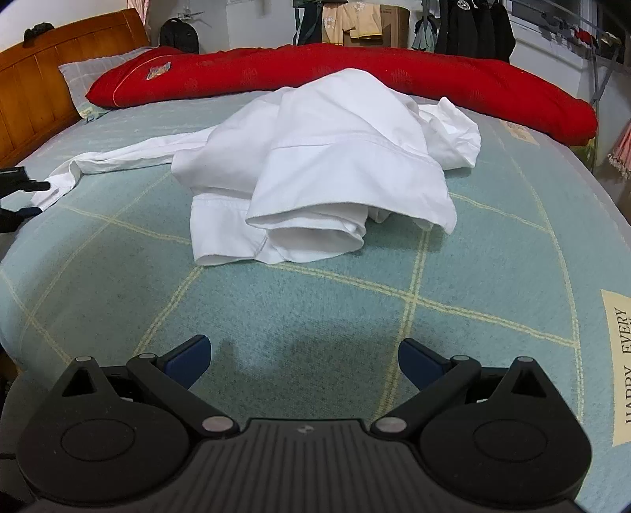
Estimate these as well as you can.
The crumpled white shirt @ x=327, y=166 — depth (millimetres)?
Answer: 169
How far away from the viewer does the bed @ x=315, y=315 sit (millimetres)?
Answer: 185
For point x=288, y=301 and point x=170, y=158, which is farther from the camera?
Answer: point x=170, y=158
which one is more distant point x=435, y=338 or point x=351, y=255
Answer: point x=351, y=255
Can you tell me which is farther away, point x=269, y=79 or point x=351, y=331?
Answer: point x=269, y=79
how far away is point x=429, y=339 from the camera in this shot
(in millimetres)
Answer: 171
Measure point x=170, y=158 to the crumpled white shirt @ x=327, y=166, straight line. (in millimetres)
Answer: 304
